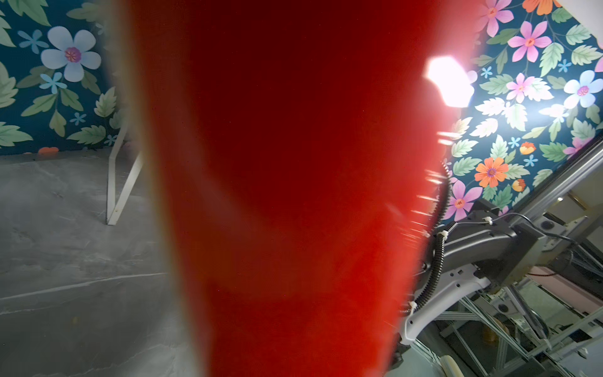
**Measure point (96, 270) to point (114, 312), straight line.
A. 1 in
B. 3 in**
B

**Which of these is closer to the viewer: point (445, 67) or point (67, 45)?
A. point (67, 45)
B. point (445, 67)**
B

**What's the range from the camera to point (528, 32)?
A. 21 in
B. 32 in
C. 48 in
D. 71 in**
A

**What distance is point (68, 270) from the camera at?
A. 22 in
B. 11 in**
B

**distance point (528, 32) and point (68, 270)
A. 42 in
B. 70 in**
A

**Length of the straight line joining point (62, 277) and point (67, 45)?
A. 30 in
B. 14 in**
B

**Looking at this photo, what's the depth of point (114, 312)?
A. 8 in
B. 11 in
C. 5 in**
B

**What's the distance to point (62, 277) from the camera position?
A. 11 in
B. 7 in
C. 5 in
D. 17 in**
A

